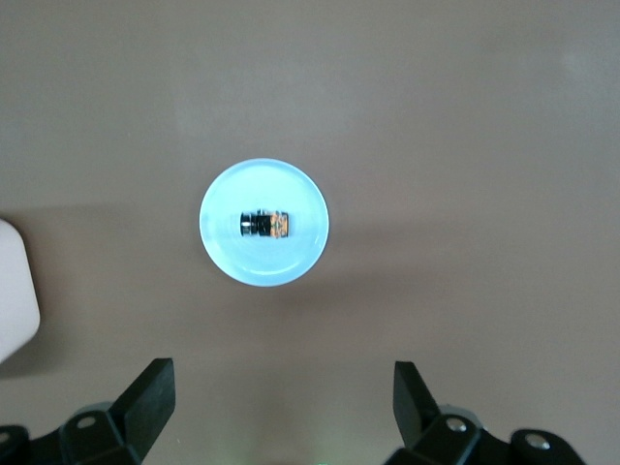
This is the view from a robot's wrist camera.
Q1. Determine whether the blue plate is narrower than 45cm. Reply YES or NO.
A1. YES

